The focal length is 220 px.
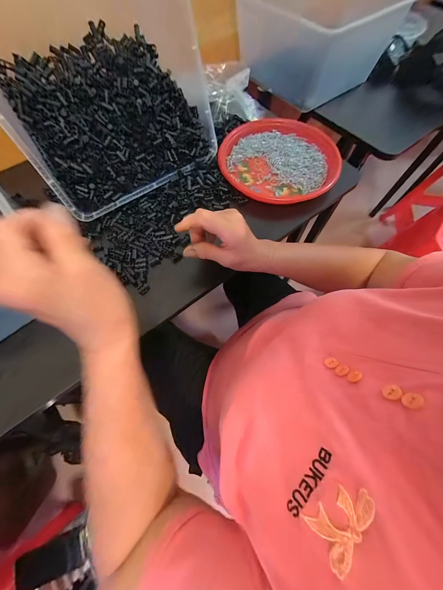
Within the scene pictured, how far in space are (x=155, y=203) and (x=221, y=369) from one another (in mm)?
323

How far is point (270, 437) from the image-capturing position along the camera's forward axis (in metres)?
0.182

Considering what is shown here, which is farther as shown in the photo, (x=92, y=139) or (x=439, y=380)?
(x=92, y=139)

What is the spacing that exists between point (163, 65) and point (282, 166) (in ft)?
1.000

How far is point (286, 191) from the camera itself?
1.403 feet

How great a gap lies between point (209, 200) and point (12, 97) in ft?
1.052

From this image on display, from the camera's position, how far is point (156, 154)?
39.6cm

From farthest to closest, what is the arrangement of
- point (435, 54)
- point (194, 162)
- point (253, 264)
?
point (435, 54) > point (194, 162) > point (253, 264)

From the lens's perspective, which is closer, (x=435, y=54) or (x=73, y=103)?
(x=73, y=103)

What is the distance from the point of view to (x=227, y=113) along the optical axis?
476mm

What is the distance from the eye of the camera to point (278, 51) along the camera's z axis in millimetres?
539

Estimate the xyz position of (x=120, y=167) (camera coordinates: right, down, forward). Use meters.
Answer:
(-0.177, -0.224, 0.380)

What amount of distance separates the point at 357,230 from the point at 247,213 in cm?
135.4

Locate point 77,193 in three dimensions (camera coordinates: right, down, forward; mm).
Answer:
(-238, -169, 358)

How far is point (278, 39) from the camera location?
0.494 m

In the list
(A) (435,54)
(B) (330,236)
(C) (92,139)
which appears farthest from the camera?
(B) (330,236)

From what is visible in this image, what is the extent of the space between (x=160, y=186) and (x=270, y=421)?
16.52 inches

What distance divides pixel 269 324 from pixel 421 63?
0.809m

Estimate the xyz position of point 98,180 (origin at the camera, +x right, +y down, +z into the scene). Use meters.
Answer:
(-0.208, -0.194, 0.367)

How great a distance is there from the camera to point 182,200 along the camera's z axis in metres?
0.406

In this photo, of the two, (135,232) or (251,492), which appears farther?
(135,232)

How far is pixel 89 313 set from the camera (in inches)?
6.65

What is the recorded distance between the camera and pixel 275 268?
0.349m
